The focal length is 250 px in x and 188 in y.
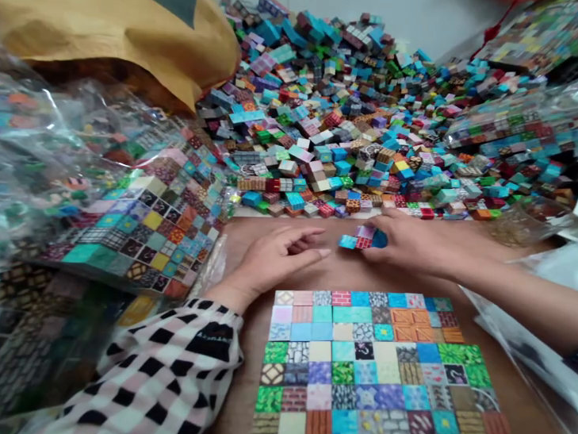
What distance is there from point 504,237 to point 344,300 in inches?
11.58

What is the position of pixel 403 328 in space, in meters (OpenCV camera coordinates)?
(0.117, 0.149, 0.243)

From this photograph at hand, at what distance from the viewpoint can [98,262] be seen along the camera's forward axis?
0.734 feet

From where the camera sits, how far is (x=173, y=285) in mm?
306

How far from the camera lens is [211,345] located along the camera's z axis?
0.227m

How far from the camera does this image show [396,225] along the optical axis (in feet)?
0.892

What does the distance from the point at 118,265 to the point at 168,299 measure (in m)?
0.116

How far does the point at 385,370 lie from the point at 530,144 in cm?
51.1

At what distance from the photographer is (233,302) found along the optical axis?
0.864 ft

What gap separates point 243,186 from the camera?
0.388 m

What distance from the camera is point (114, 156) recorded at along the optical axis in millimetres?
326

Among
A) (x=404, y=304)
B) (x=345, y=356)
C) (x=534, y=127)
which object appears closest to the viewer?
(x=345, y=356)

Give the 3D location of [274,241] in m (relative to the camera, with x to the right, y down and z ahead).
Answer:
(-0.014, 0.038, 0.305)

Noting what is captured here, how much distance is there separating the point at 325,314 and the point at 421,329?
0.322ft

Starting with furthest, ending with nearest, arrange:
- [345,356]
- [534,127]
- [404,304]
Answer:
1. [534,127]
2. [404,304]
3. [345,356]

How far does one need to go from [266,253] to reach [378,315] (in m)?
0.147

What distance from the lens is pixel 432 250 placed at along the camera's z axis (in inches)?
9.24

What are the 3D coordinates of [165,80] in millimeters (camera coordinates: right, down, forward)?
(-132, -199, 296)

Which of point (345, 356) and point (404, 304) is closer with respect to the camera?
point (345, 356)

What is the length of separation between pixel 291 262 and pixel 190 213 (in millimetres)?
147

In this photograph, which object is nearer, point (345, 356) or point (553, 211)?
point (345, 356)

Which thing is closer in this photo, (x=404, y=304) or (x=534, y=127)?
(x=404, y=304)

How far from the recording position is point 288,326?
0.254 m
